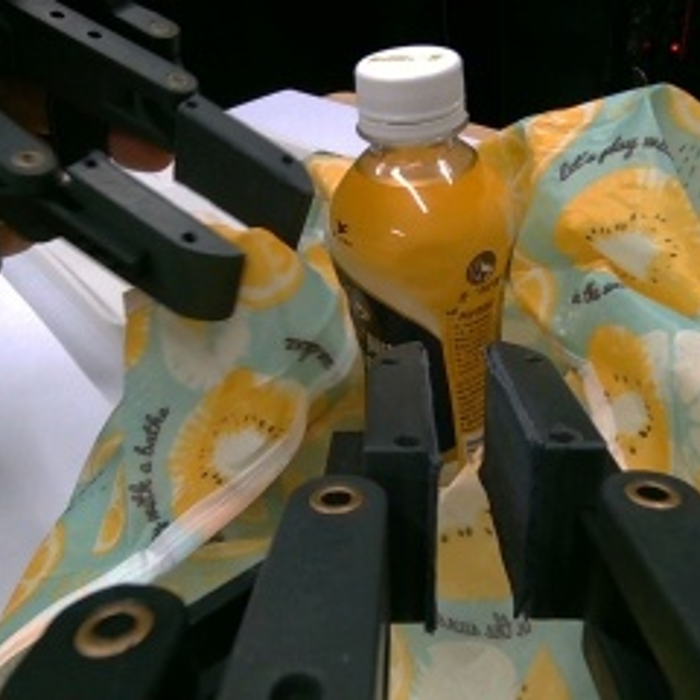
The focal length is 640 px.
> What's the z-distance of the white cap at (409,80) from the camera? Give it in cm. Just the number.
16.9
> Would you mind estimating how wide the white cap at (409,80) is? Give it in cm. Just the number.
2.9
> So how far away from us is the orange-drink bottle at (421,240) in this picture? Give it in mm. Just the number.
179
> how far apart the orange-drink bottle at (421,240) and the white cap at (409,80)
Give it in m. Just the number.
0.043
